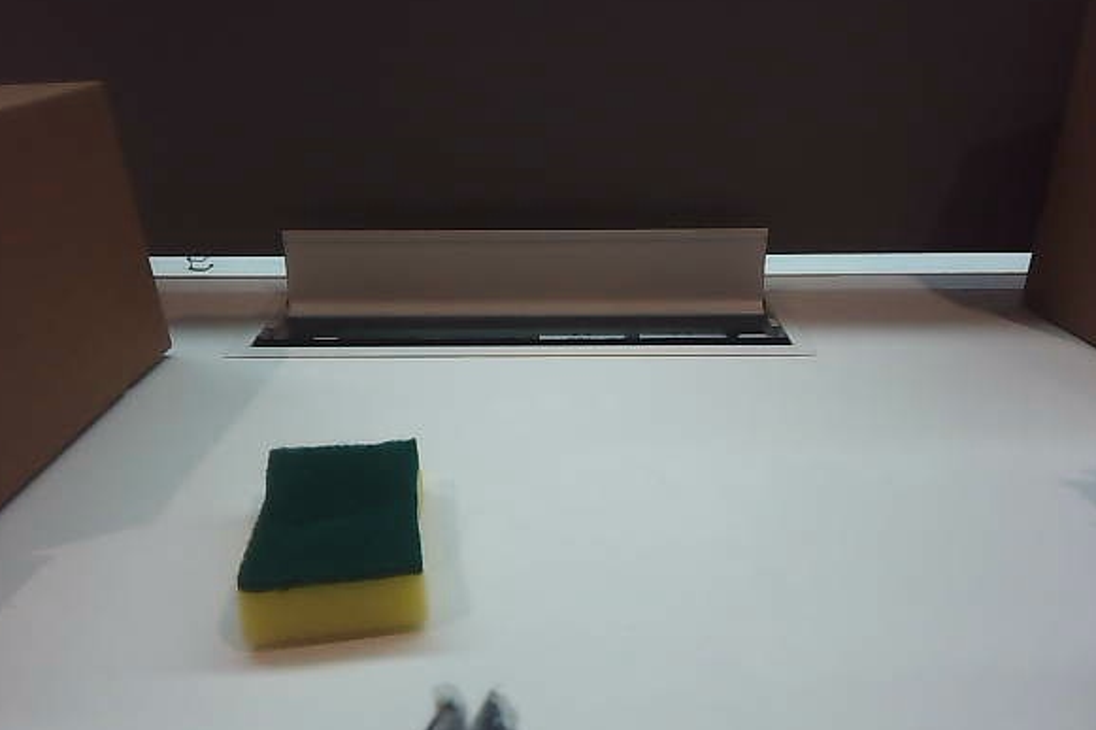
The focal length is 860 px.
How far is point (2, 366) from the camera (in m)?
0.414
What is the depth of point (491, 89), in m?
0.637
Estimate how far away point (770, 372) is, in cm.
55.1
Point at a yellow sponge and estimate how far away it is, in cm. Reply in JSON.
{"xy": [336, 540], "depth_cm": 34.7}
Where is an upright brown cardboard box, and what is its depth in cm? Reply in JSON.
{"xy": [36, 287], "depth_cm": 44.0}
